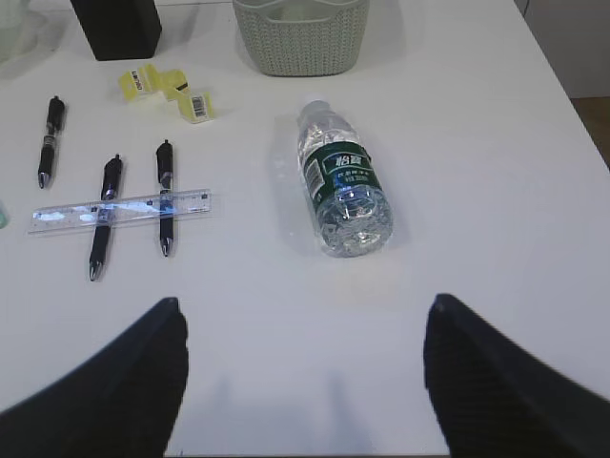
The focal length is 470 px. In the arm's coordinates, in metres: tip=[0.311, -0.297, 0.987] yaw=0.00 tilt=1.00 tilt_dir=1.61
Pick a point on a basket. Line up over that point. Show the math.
Basket: pixel (293, 37)
Where the gripper would land: (314, 435)
Error right in the image ≈ -0.013 m
Error up in the image ≈ 0.384 m
Image right, in the arm's axes = (cos(yaw), sin(yaw)) = (cos(0.00), sin(0.00)) = (1.000, 0.000)
Image up, in the arm's axes = (-sin(yaw), cos(yaw)) = (0.000, 1.000)
Move = error right · image right + error up · image up = -0.013 · (1.000, 0.000) + 0.384 · (0.000, 1.000) = (-0.013, 0.384) m
New position = tip + move = (0.311, -0.297) + (-0.013, 0.384) = (0.298, 0.087) m
Length of the move = √((-0.013)² + 0.384²) = 0.384 m
Lined up to begin with (within 0.02 m)? 0.384 ≥ 0.02, so no
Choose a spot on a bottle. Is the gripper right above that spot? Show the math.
Bottle: pixel (353, 210)
Where the gripper would land: (314, 435)
Error right in the image ≈ 0.034 m
Error up in the image ≈ 0.149 m
Image right, in the arm's axes = (cos(yaw), sin(yaw)) = (cos(0.00), sin(0.00)) = (1.000, 0.000)
Image up, in the arm's axes = (-sin(yaw), cos(yaw)) = (0.000, 1.000)
Move = error right · image right + error up · image up = 0.034 · (1.000, 0.000) + 0.149 · (0.000, 1.000) = (0.034, 0.149) m
New position = tip + move = (0.311, -0.297) + (0.034, 0.149) = (0.345, -0.148) m
Length of the move = √(0.034² + 0.149²) = 0.153 m
Lined up (within 0.02 m)? 0.153 ≥ 0.02, so no
